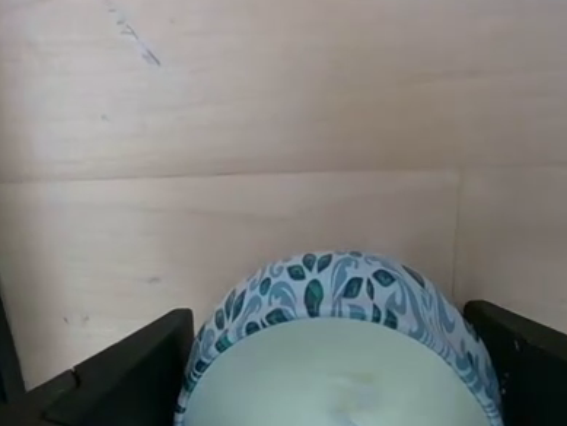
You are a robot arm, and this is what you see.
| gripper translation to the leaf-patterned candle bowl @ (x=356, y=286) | Right by 0.002 m; up by 0.021 m; back by 0.025 m |
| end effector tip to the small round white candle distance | 0.026 m |
